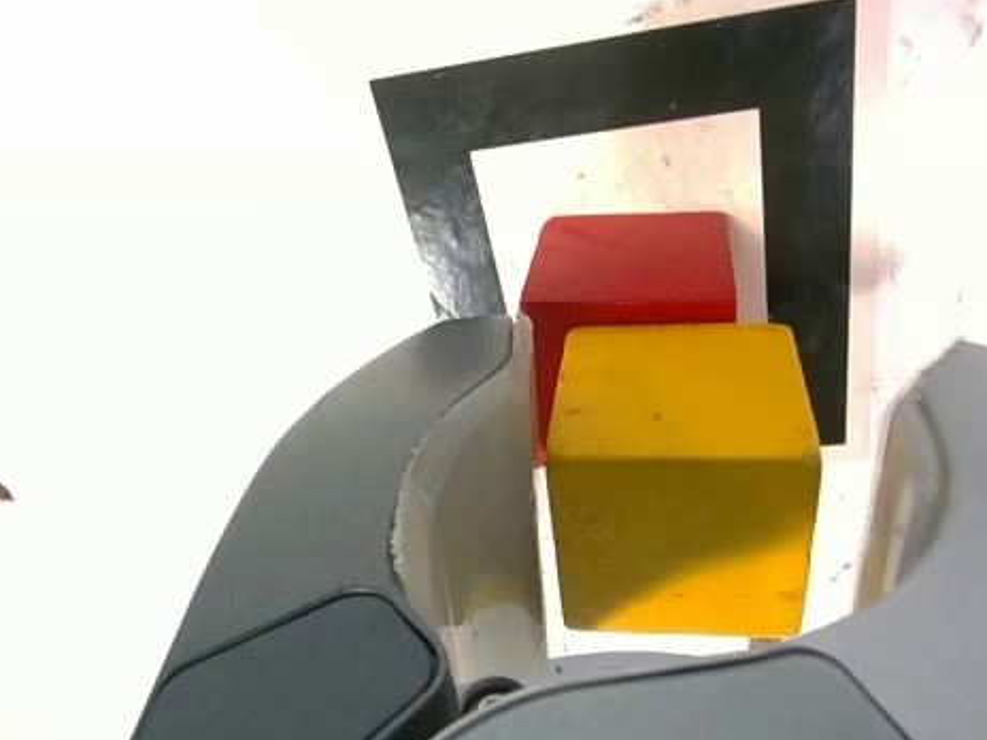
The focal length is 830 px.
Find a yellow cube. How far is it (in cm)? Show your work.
Position in the image: (683, 479)
Edges: (547, 480), (820, 480)
Size in pixels = 820 − 547 = 273 px
Actual size ≈ 3.7 cm
Depth = focal length × actual size ÷ size in pixels = 830 × 3.7 ÷ 273 = 11.2 cm
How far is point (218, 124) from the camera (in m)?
0.18
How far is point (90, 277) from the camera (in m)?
0.21
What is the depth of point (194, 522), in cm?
26.4
